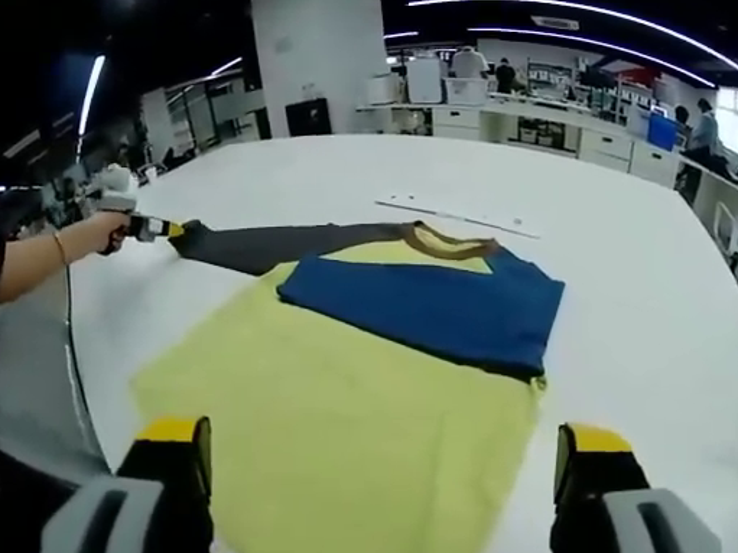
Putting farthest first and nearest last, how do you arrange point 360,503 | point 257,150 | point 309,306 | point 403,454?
point 257,150 → point 309,306 → point 403,454 → point 360,503

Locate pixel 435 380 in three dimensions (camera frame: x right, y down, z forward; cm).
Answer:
(5.5, 8.7, 24.1)

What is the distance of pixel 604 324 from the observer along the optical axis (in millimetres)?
254

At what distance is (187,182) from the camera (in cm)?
103.6

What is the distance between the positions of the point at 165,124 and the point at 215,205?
5630 mm

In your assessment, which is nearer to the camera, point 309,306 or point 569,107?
point 309,306

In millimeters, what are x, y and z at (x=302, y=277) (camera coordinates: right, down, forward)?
(-82, 2, 371)

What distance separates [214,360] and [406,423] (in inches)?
8.10

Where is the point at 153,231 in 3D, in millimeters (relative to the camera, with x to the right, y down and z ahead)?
(-353, -75, 407)

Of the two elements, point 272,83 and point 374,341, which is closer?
point 374,341

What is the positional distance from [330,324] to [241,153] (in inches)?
51.82

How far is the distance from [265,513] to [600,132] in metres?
2.394

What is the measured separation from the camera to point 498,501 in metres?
0.149

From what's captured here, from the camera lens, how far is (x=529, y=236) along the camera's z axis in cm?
41.1

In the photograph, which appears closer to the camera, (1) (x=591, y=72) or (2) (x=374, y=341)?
(2) (x=374, y=341)

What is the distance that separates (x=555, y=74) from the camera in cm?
406.5

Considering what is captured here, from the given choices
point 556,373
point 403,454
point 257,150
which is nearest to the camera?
point 403,454

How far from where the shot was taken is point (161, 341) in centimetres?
31.3

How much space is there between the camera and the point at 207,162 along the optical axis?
4.436ft

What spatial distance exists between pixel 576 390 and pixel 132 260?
0.785m

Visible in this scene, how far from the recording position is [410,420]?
0.701 feet

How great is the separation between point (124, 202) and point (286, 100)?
2.931 metres

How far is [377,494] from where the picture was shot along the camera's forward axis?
0.168 m
